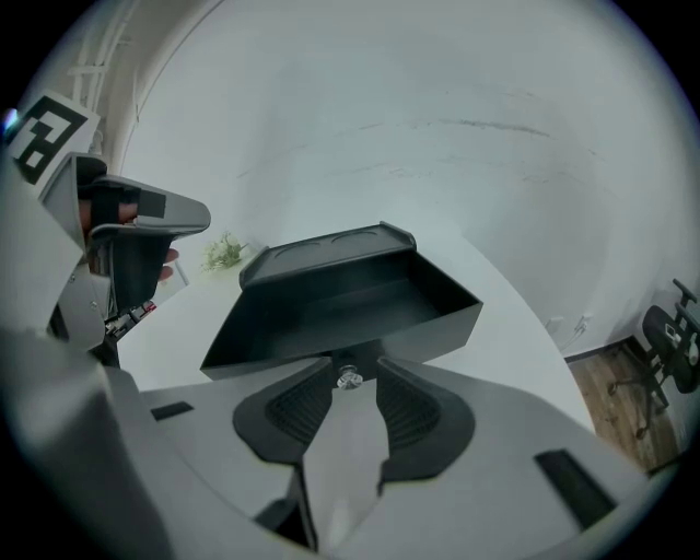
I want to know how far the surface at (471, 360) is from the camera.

13.1 centimeters or so.

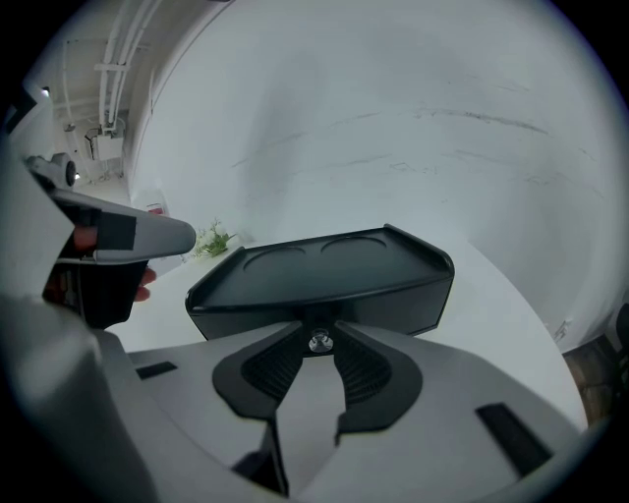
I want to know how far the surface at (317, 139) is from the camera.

30.7 centimeters or so.

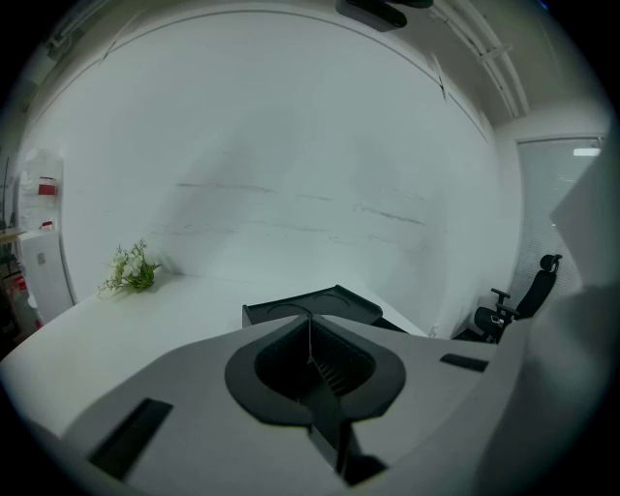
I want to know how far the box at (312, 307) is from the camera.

25.2 centimeters or so.

